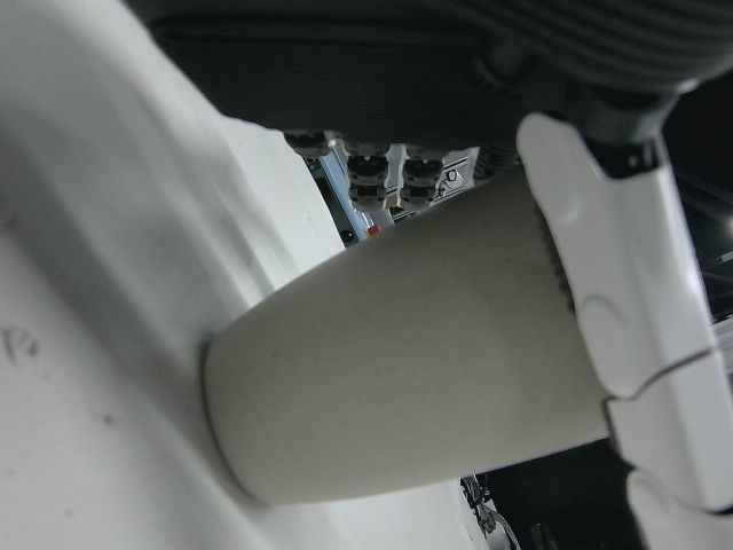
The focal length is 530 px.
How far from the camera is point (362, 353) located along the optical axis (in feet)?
0.377

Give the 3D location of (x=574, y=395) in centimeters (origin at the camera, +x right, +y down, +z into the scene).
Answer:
(4.1, 2.5, 10.6)

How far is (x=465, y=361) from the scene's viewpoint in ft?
0.353

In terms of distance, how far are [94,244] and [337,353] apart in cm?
6.1

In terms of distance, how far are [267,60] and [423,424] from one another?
3.06 inches

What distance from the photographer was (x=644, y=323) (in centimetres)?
7.4

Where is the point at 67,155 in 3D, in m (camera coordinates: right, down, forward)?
(-0.071, -0.028, 0.125)

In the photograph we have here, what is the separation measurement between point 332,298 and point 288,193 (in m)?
0.266

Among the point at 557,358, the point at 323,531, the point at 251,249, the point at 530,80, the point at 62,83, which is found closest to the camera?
the point at 530,80

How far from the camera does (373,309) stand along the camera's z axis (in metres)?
0.115

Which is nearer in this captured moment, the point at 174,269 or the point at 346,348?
the point at 346,348

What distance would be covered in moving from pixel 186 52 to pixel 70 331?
0.194ft

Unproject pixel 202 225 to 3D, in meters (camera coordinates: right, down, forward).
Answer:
(-0.060, -0.017, 0.191)

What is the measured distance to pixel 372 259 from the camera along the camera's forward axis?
0.402ft

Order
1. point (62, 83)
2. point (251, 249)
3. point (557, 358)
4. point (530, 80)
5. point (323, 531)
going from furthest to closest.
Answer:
point (251, 249)
point (323, 531)
point (62, 83)
point (557, 358)
point (530, 80)

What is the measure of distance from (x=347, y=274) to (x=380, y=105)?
4.8 cm

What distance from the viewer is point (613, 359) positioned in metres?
0.079

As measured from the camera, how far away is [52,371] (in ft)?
0.307

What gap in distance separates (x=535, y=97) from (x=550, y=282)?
41mm

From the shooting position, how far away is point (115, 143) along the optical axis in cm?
15.1

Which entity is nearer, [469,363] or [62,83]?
[469,363]

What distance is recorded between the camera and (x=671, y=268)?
0.236 ft
